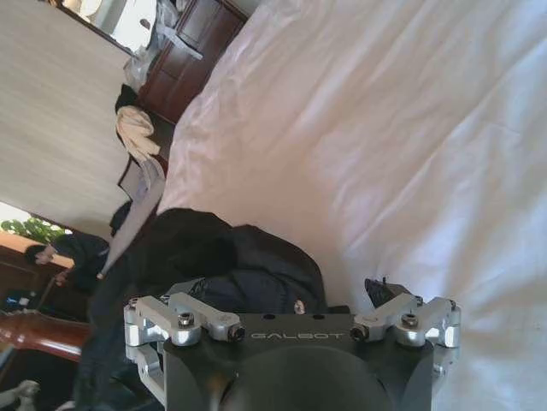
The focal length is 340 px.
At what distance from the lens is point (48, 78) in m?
3.266

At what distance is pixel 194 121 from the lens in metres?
1.422

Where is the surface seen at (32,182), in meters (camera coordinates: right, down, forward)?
(-2.802, -0.299, 3.909)

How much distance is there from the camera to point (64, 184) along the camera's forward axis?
3969mm

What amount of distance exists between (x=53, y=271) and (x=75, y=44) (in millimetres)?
3042

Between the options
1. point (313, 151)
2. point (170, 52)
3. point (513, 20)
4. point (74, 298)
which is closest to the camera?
point (513, 20)

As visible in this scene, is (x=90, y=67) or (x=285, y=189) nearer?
(x=285, y=189)

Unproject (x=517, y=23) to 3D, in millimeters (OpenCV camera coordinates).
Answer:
(199, -148, 267)

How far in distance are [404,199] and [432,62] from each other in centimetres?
15.1

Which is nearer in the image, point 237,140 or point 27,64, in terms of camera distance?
point 237,140

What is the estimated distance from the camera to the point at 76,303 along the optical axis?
347.8cm

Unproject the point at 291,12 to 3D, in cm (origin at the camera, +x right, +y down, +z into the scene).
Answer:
(5.9, -54.5, 92.5)

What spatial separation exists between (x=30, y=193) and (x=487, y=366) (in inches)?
191.03

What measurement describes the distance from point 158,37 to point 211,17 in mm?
477

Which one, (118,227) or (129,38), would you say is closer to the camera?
(129,38)

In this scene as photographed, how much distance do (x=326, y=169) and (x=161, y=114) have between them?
9.926 feet

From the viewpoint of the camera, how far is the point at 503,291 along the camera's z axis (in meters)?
0.203

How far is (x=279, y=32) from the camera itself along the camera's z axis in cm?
91.0

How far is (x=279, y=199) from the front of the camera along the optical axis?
1.613 ft

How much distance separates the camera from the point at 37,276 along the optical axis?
4.512 metres

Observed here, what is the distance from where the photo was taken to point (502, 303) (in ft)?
0.660

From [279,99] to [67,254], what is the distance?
369.2 cm

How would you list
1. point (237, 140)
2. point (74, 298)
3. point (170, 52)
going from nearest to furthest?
point (237, 140) < point (170, 52) < point (74, 298)
